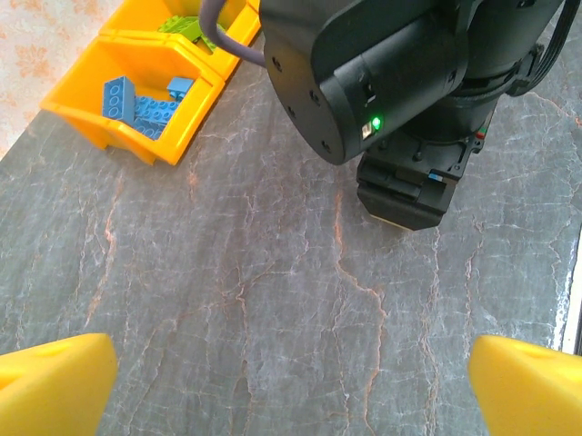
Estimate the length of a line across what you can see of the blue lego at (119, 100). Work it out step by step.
Real span ≈ 3.8 cm
Edge pixels: (103, 99), (135, 101)
Span in the image = √((135 - 103)² + (101 - 99)²) = 32 px
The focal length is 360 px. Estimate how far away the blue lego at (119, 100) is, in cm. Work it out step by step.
Distance = focal length × real span / span in the image = 360 × 3.8 / 32 = 42.8 cm
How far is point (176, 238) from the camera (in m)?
0.374
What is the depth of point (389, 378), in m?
0.264
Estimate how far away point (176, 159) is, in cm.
38.8
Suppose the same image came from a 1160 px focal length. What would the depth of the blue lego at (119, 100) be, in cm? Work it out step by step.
Distance = focal length × real span / span in the image = 1160 × 3.8 / 32 = 137.8 cm
